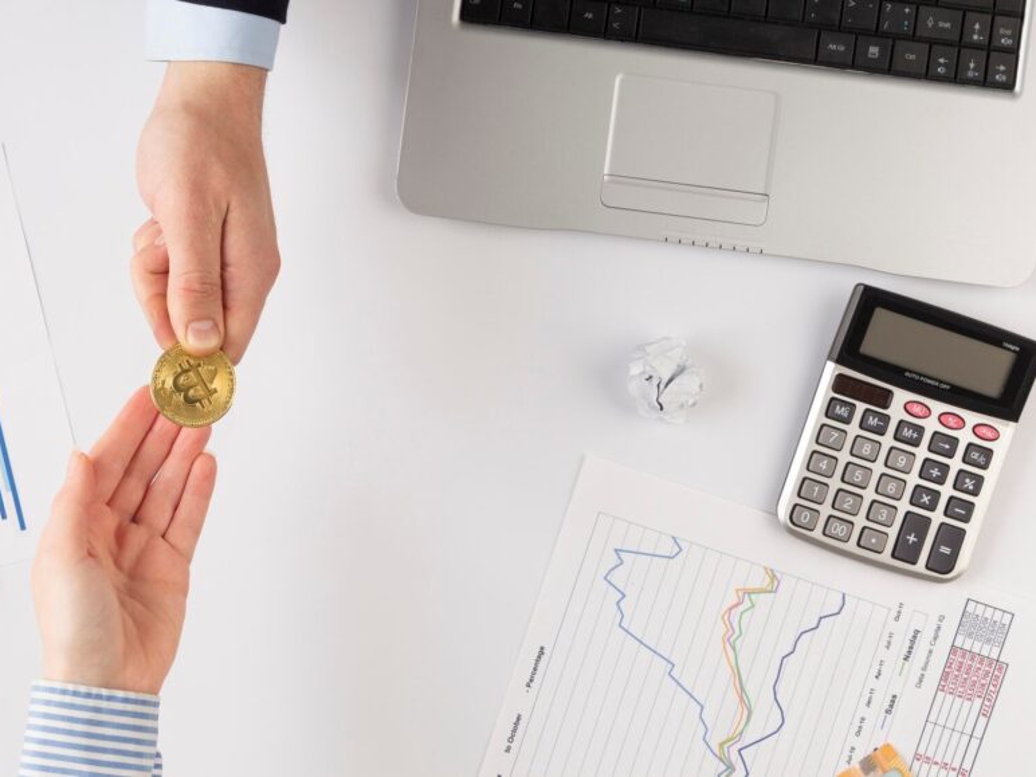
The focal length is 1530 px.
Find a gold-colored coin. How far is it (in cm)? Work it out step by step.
Location: (192, 387)
Endpoints: (149, 381), (235, 392)
Apparent span = √((235 − 149)² + (392 − 381)²) = 87 px
Real span ≈ 3.9 cm
Depth = focal length × real span ÷ apparent span = 1530 × 3.9 ÷ 87 = 68.6 cm
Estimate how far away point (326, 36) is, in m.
0.748
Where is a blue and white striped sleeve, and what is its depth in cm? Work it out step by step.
Location: (90, 732)
Endpoints: (26, 728), (159, 737)
Apparent span = √((159 − 26)² + (737 − 728)²) = 133 px
Real span ≈ 5.8 cm
Depth = focal length × real span ÷ apparent span = 1530 × 5.8 ÷ 133 = 66.7 cm
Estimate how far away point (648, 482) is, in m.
0.745
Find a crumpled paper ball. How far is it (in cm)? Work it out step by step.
Location: (664, 380)
Endpoints: (655, 340), (674, 422)
Apparent span = √((674 − 655)² + (422 − 340)²) = 84 px
Real span ≈ 4.0 cm
Depth = focal length × real span ÷ apparent span = 1530 × 4.0 ÷ 84 = 72.9 cm
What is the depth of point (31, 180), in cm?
74.3
